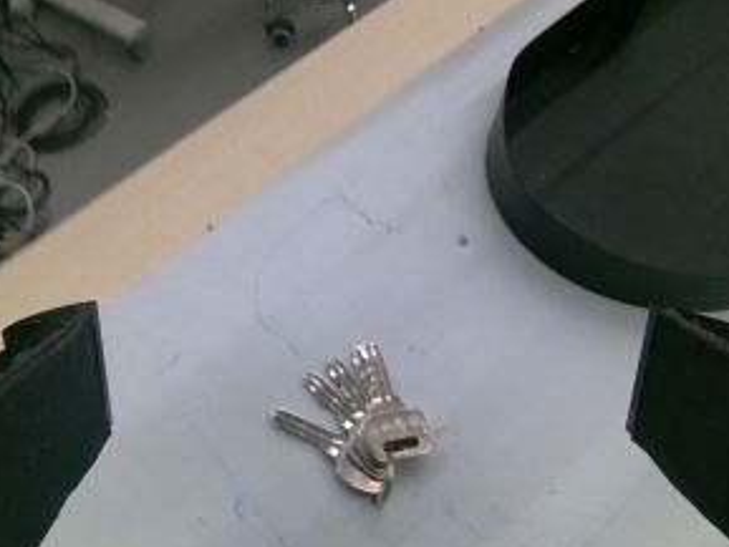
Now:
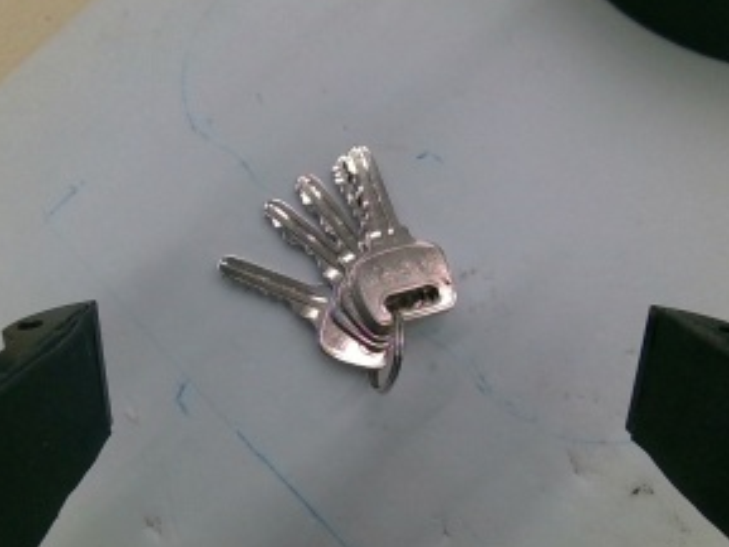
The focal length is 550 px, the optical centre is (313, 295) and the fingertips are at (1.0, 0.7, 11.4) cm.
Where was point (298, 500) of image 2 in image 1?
out of view
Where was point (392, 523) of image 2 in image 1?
out of view
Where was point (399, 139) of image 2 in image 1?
[397, 337]
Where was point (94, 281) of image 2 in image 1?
[185, 421]
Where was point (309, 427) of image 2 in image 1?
[327, 534]
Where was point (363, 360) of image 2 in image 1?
[367, 486]
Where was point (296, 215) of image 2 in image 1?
[326, 384]
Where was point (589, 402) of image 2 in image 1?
[524, 526]
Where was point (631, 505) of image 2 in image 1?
out of view
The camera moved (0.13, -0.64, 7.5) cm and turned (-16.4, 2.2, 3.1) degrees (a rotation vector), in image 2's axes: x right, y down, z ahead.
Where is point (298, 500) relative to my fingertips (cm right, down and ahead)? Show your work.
Match in image 1: out of view, so can't triangulate
Estimated depth ≈ 13.7 cm
Right of the camera = (x - centre x) × depth / focal length = (298 - 313) × 13.7 / 550 = -0.4 cm
Down from the camera = (y - centre y) × depth / focal length = (500 - 295) × 13.7 / 550 = 5.1 cm
From the fingertips = (right, down, depth) - fingertips = (-0.4, 5.1, 13.7) - (1.0, 0.7, 11.4) = (-1.4, 4.4, 2.3) cm
Between the fingers? no
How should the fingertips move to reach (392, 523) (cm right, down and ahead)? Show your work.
Match in image 1: out of view, so can't triangulate
Estimated depth ≈ 13.4 cm
Right of the camera = (x - centre x) × depth / focal length = (392 - 313) × 13.4 / 550 = 1.9 cm
Down from the camera = (y - centre y) × depth / focal length = (523 - 295) × 13.4 / 550 = 5.6 cm
From the fingertips = (right, down, depth) - fingertips = (1.9, 5.6, 13.4) - (1.0, 0.7, 11.4) = (0.9, 4.9, 2.0) cm
Between the fingers? no
